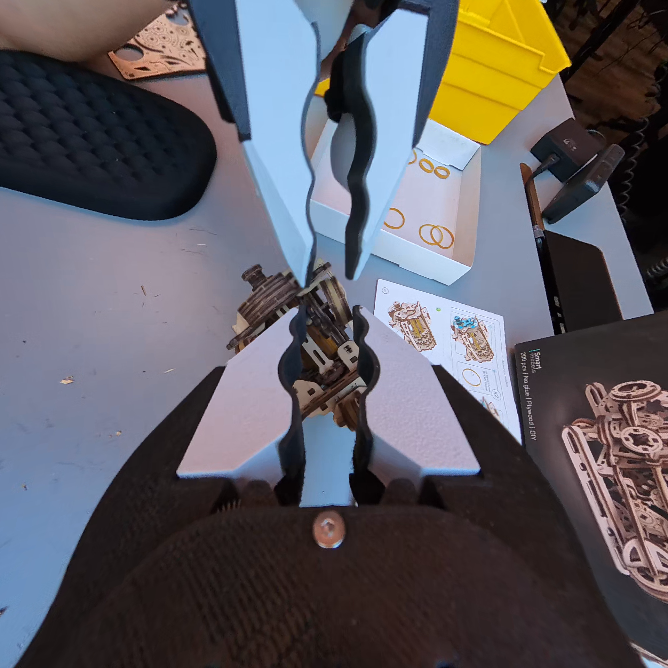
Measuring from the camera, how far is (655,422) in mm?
177

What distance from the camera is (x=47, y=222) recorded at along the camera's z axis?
205 millimetres

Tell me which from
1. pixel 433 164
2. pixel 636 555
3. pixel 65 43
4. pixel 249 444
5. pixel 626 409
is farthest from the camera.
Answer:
pixel 433 164

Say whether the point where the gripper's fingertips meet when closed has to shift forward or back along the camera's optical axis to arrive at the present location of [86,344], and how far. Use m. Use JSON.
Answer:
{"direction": "forward", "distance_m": 0.032}

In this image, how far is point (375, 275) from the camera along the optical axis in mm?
268

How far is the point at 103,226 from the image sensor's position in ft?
0.70

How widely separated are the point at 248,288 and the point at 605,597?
0.32m

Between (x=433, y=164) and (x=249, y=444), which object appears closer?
(x=249, y=444)

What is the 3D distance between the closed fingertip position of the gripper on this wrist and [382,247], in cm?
13.7

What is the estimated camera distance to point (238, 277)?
0.756ft

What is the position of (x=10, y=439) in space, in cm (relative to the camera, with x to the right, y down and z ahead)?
(-18.4, 6.0, 16.0)

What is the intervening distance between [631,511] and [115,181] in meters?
0.42

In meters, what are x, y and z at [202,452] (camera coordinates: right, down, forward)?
(-0.032, 0.028, 0.067)

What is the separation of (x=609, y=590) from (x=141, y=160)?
0.44 m

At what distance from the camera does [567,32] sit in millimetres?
2871

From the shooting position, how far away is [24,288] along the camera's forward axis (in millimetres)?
187

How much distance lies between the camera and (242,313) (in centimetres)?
15.2

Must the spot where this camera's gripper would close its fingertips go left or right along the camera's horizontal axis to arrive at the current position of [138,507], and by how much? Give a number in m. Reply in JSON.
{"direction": "left", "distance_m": 0.038}

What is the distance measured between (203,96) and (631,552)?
501mm

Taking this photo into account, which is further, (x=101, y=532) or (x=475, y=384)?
(x=475, y=384)

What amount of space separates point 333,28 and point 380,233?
0.14m

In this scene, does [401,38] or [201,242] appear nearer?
[401,38]

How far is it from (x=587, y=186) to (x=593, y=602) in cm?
42.6

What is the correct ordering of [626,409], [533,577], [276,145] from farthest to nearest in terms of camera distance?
[626,409]
[276,145]
[533,577]

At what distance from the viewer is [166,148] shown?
232 millimetres

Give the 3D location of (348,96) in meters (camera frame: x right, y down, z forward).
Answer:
(0.006, -0.097, 0.115)

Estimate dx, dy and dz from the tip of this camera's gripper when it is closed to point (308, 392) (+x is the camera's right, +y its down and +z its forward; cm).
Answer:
(-1.3, 4.7, 0.8)
